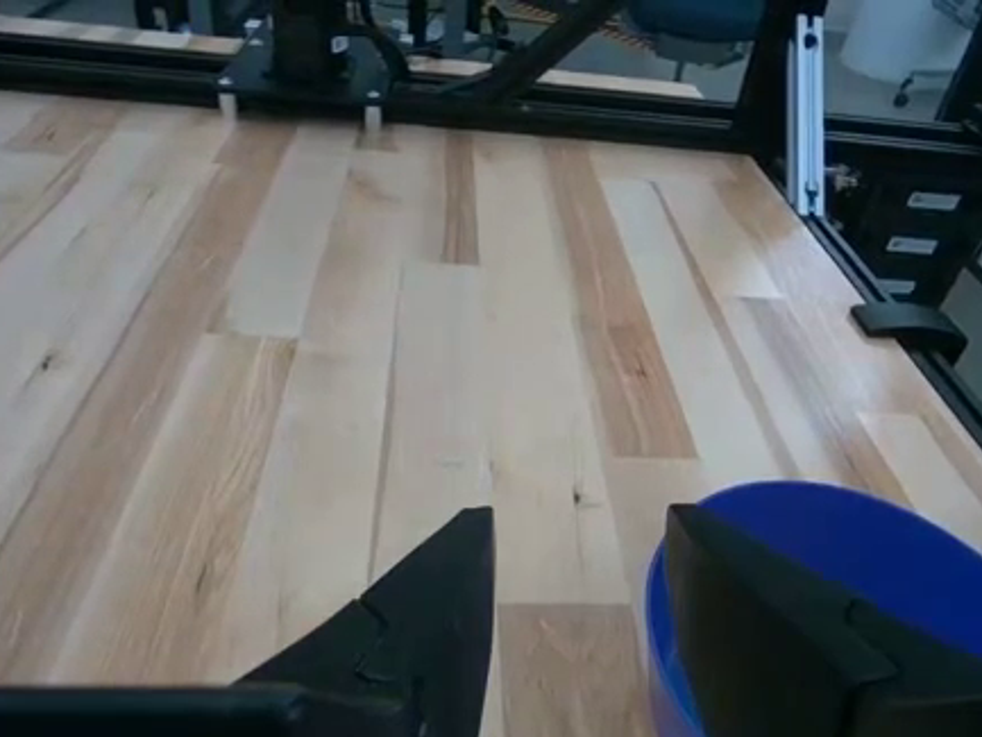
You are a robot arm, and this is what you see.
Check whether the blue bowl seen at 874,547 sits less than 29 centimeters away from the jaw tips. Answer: yes
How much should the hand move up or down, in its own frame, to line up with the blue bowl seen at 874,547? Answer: 7.0 centimeters down
